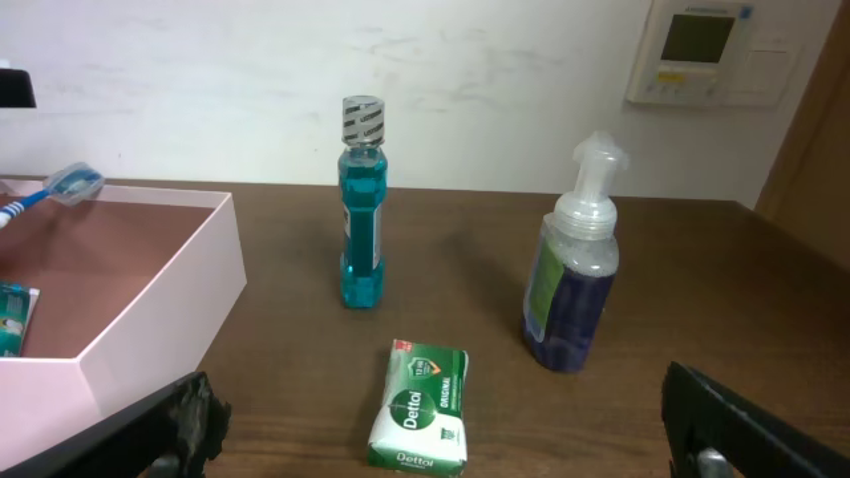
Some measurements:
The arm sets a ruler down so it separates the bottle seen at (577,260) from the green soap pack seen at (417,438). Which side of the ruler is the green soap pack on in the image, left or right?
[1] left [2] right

[1]

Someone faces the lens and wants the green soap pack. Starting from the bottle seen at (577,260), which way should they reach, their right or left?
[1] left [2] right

[2]

